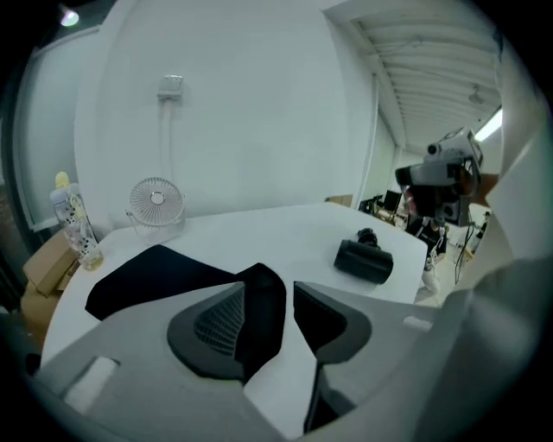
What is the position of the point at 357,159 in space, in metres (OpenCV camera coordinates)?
(0.895, -0.645, 1.199)

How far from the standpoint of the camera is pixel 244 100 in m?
0.44

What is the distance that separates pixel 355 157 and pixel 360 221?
1.00 m

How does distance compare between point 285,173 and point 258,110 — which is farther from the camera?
point 285,173

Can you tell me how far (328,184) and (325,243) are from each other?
0.81 meters

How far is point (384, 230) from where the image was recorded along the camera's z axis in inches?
18.21

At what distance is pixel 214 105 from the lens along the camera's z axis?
0.39m

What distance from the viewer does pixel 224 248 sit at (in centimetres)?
32.0

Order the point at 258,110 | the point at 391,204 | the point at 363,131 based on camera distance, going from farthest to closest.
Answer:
1. the point at 391,204
2. the point at 363,131
3. the point at 258,110

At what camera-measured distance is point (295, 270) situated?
0.875 ft

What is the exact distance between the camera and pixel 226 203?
595 mm

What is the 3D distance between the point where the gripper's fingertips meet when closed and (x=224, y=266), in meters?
0.20

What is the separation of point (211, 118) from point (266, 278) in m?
0.59

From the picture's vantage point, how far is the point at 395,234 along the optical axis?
0.44m

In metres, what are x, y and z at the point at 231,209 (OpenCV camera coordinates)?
(-0.211, -0.047, 0.620)

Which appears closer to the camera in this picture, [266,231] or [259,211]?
[266,231]

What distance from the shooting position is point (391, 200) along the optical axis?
2554 mm

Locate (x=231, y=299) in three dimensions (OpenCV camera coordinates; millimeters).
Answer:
(-31, 58, 84)

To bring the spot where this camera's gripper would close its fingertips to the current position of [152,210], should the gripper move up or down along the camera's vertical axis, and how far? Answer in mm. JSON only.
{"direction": "up", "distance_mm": 76}

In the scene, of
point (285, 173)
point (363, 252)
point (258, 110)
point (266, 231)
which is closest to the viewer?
point (363, 252)

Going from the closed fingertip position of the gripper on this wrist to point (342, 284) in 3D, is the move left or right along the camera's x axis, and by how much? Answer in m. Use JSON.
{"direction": "right", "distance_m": 0.131}

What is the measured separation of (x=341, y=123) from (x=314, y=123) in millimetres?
366

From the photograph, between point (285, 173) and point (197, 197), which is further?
point (285, 173)

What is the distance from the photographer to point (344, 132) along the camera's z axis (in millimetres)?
912

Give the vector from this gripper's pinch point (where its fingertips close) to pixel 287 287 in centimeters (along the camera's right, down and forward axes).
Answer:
(1.6, 7.5, 11.5)

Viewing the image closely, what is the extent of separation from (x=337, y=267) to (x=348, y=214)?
0.45m

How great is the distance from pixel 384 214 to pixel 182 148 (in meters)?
2.77
